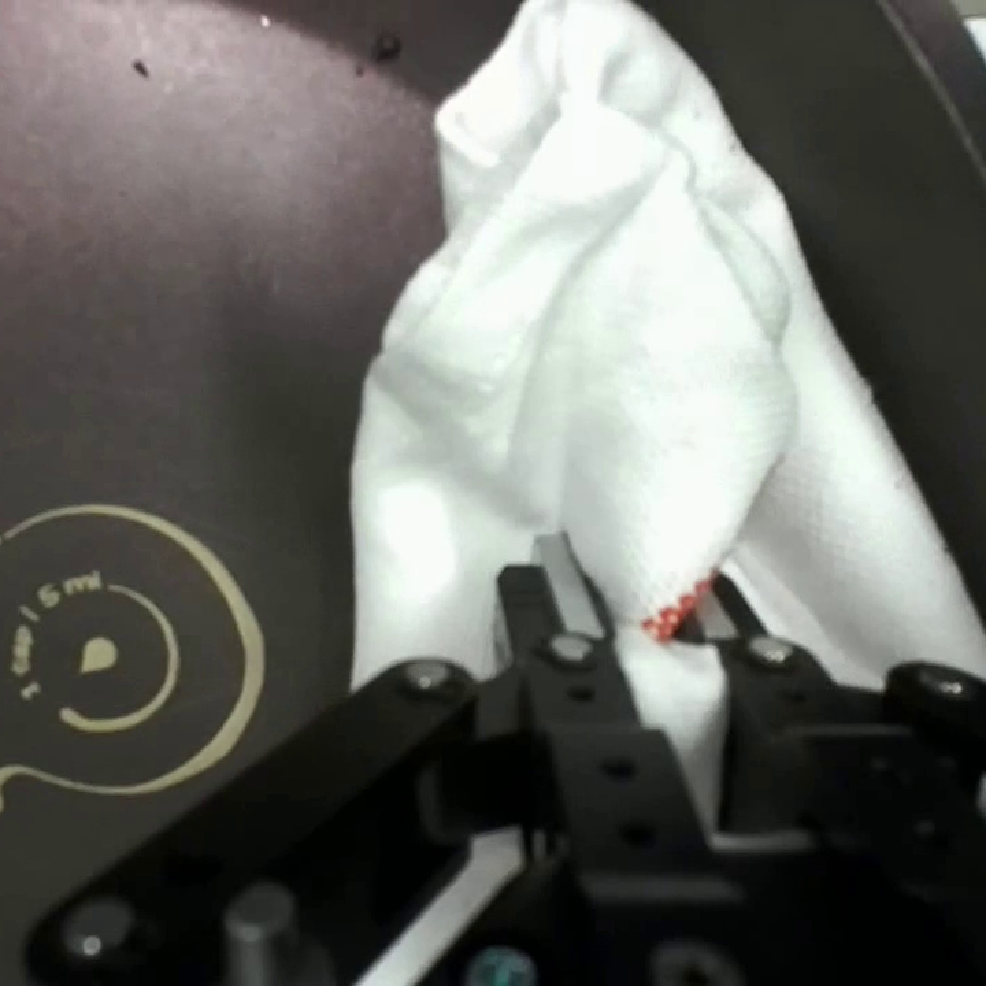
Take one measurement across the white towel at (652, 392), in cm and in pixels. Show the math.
Physical span ~ 8.2 cm
Edges: (355, 532), (824, 312)
Apparent span = sqrt((824 - 355)**2 + (532 - 312)**2) = 518 px
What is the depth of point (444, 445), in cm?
16.3
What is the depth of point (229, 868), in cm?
9.2
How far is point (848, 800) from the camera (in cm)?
9.5
